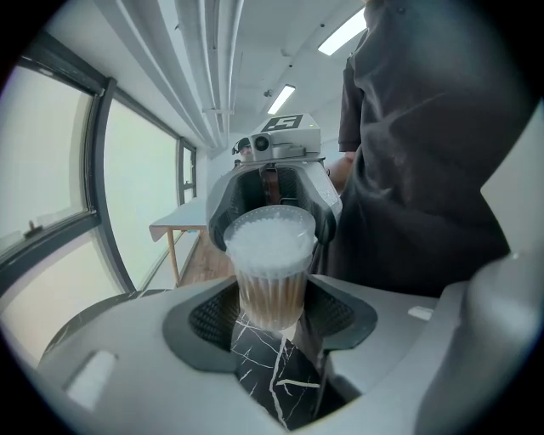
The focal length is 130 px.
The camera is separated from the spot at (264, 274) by 0.07 m.
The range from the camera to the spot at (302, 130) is 0.13 m.
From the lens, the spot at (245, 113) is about 3.39 m away.
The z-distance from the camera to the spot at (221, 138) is 2.73 m.
